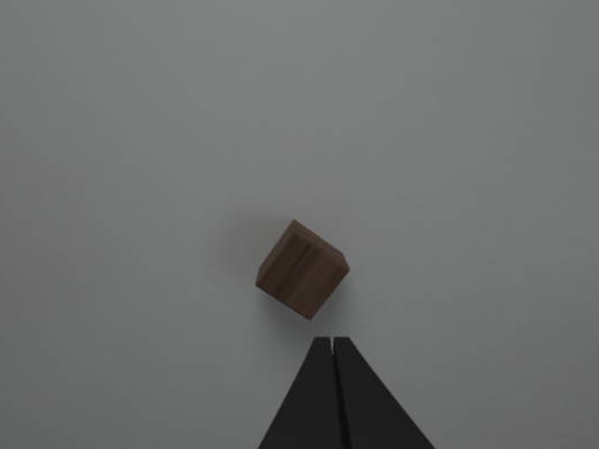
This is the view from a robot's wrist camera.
For a straight-on approach to the spot at (229, 32), shift the end effector 4.0 centimeters left and 9.2 centimeters up.
Straight-line range from the fingertips to the block near (301, 270): 6.8 centimeters.
The off-center distance of the spot at (491, 243) from the gripper centerline is 9.3 centimeters right.
For the fingertips to be even with the spot at (491, 243), the arm must advance 10.2 centimeters.
The spot at (229, 32) lies at roughly 17.8 centimeters from the camera.
